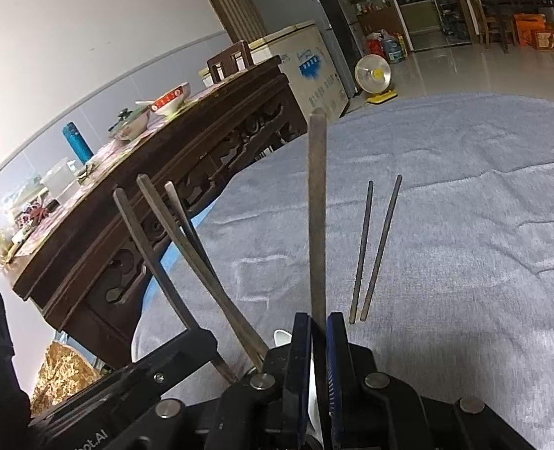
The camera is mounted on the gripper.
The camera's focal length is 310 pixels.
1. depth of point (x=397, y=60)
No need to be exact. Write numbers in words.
three hundred forty-eight centimetres
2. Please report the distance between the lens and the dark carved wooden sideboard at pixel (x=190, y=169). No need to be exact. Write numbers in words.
sixty-six centimetres
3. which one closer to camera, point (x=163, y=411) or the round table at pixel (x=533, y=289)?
point (x=163, y=411)
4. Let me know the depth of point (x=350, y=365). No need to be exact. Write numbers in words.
nine centimetres
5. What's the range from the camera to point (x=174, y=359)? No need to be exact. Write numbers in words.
thirteen centimetres
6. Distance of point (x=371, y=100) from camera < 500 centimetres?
yep
